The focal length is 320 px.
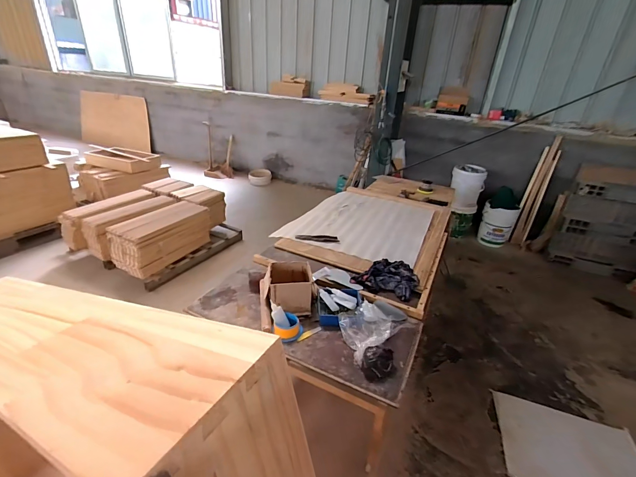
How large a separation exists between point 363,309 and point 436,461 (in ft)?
2.955

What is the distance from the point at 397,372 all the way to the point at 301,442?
26.04 inches

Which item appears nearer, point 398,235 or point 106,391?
point 106,391

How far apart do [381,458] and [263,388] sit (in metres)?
1.335

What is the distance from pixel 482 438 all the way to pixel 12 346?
176.7 centimetres

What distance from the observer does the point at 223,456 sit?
0.663 feet

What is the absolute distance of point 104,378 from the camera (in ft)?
0.775

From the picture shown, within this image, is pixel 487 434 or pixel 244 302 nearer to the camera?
pixel 244 302

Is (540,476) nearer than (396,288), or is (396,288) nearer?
(396,288)

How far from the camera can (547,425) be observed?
4.793 feet

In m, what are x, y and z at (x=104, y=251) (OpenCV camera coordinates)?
(-1.458, 0.088, 2.214)

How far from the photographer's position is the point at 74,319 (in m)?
0.336

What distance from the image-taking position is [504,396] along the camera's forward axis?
1.606 meters

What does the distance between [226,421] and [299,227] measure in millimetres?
1353

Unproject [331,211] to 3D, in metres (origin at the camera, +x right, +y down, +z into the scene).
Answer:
(0.072, -0.145, 1.746)

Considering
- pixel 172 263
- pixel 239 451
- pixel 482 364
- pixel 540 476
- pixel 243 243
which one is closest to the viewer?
pixel 239 451

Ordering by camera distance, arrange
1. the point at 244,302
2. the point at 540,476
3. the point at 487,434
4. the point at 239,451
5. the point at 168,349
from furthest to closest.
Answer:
1. the point at 487,434
2. the point at 540,476
3. the point at 244,302
4. the point at 168,349
5. the point at 239,451

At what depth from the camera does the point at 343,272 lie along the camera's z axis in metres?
1.254

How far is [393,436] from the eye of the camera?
4.595 ft

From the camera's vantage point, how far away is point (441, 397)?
1653 millimetres

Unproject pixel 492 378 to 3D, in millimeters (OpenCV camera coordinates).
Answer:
(943, 759, 1755)

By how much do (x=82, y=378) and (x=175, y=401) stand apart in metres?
0.096

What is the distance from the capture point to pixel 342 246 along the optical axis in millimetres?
1406
